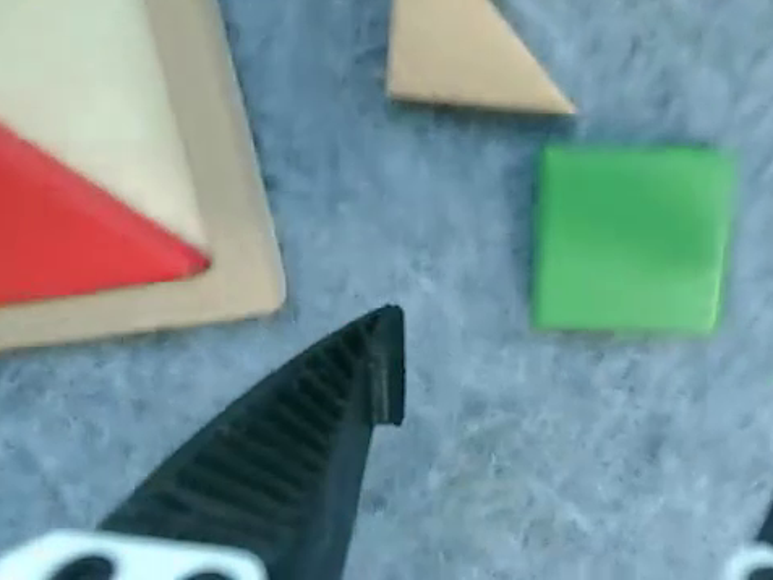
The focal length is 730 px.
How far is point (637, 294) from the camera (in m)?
0.137
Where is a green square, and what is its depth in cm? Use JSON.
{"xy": [631, 237], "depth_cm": 13.4}
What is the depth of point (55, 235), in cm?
14.0
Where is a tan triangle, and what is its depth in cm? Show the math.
Pixel: (457, 46)
Endpoints: (386, 81), (489, 0)
Size in the image = √((489 - 386)² + (81 - 0)²) = 131 px
Real size ≈ 2.3 cm
Depth = focal length · real size / size in the image = 730 · 2.3 / 131 = 12.8 cm
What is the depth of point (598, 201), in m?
0.133
